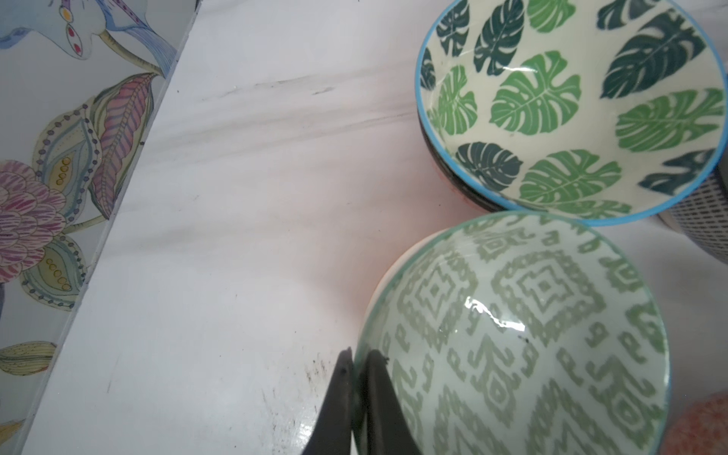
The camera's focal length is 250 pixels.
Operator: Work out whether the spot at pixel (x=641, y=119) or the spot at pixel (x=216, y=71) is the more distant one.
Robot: That's the spot at pixel (x=216, y=71).
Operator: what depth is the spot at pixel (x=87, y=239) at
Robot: The camera is 226 mm from the spot at pixel (x=87, y=239).
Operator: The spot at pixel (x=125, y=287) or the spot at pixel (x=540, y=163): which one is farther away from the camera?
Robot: I think the spot at pixel (x=125, y=287).
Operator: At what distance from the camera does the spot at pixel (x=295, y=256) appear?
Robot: Around 171 mm.
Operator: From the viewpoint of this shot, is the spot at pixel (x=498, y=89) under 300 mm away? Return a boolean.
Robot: True
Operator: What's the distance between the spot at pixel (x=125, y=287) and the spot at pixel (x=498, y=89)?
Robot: ~273 mm
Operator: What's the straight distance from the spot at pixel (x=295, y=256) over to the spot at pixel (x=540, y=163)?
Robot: Around 157 mm.
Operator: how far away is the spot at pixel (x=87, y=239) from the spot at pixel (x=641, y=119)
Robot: Somewhere around 395 mm.
